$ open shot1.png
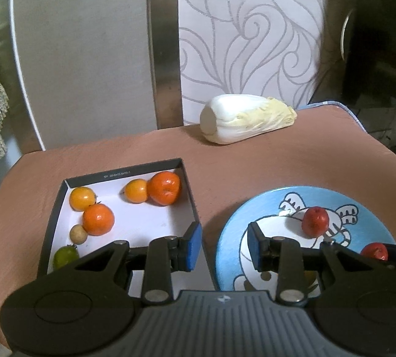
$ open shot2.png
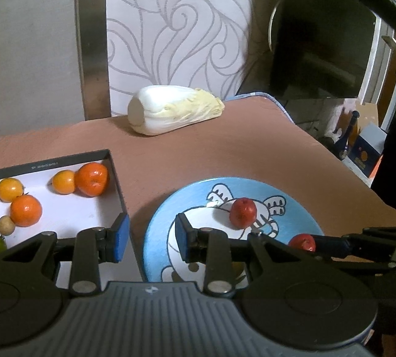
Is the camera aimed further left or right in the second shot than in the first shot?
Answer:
Right.
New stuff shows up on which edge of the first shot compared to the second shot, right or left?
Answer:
Left.
